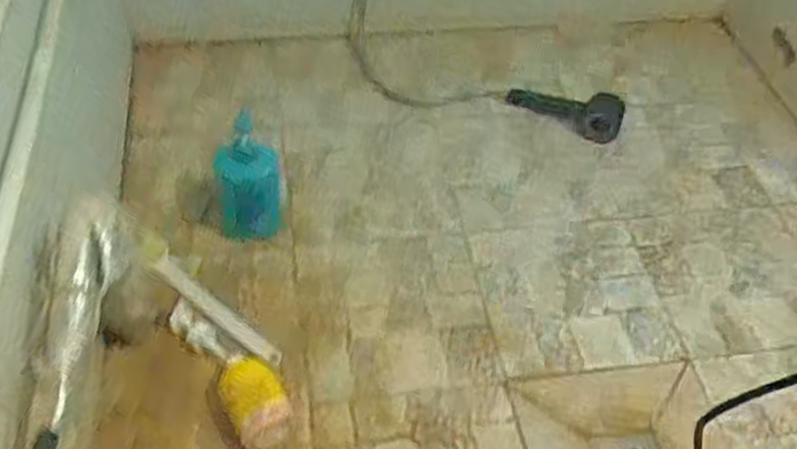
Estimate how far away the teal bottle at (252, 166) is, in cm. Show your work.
Endpoints: (241, 110), (258, 239)
Actual span ≈ 22.2 cm
Apparent span = √((258 - 241)² + (239 - 110)²) = 130 px
Focal length ≈ 770 px
Depth = focal length × actual span / apparent span = 770 × 22.2 / 130 = 131.5 cm
